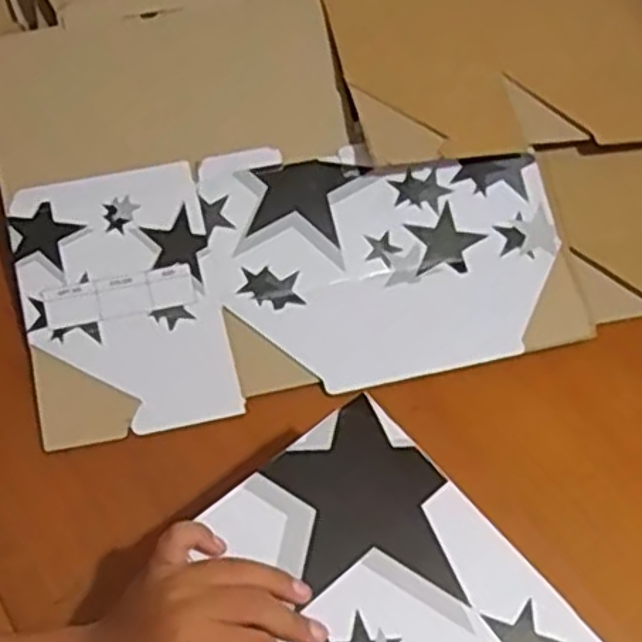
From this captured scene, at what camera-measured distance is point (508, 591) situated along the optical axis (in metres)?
0.464

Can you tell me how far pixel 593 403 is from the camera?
64.0 cm

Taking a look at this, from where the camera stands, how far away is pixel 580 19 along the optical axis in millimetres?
736

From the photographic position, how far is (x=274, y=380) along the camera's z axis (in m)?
0.619

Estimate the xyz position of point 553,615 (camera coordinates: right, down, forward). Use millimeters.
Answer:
(127, 161, 458)

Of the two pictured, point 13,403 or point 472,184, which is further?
point 472,184

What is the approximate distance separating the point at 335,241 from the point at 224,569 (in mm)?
299

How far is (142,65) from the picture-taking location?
672 mm

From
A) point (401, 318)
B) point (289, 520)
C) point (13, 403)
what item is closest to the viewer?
point (289, 520)

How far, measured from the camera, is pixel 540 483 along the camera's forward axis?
60.3 centimetres

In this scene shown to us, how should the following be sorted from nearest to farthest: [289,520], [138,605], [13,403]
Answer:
[138,605] → [289,520] → [13,403]

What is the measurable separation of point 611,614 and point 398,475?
0.634ft

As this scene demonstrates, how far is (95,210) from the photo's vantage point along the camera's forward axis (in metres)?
0.633

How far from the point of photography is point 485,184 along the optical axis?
0.684 m

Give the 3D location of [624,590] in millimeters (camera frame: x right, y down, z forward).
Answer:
(205, 183, 571)

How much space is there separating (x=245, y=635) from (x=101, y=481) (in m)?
0.194

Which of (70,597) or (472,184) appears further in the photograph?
(472,184)

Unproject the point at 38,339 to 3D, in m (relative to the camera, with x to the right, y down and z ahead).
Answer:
(-0.207, 0.014, 0.608)

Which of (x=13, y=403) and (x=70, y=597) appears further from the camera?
(x=13, y=403)

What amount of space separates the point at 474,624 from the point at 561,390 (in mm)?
239

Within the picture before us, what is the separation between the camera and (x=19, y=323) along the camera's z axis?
61.3cm

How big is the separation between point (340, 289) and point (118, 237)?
0.573 feet

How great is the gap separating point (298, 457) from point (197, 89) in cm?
33.4
